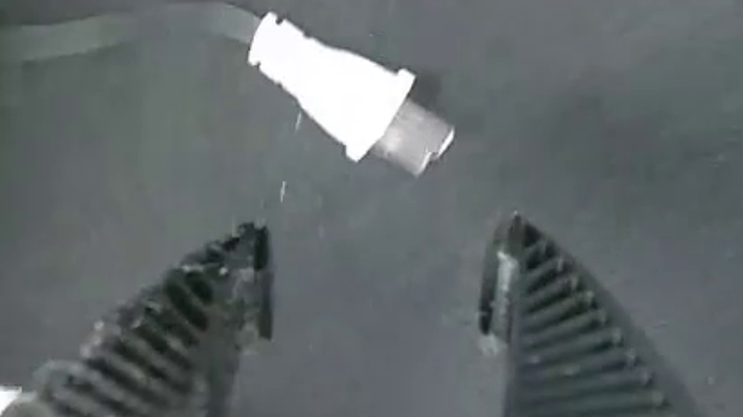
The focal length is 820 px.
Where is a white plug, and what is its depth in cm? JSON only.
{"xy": [350, 96], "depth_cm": 21.0}
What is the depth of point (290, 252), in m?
0.232
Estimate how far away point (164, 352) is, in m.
0.103
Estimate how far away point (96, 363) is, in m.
0.099
